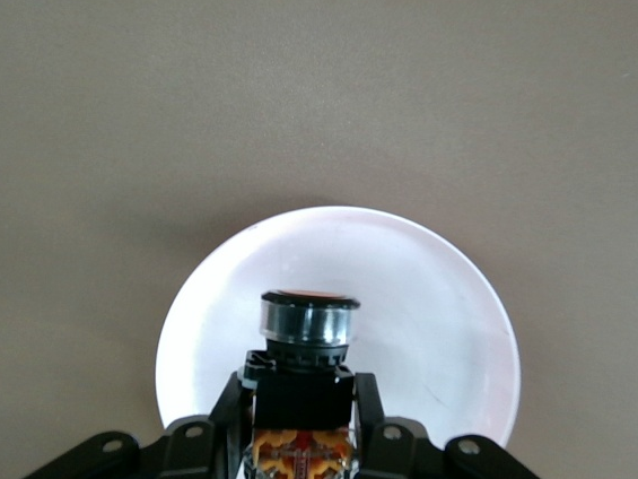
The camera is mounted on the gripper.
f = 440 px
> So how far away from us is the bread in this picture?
I'd need a view that shows the bread, and this one doesn't.
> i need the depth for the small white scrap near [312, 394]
I can't spot any small white scrap.
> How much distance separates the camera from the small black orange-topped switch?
143 mm
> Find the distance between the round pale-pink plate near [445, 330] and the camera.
229 mm
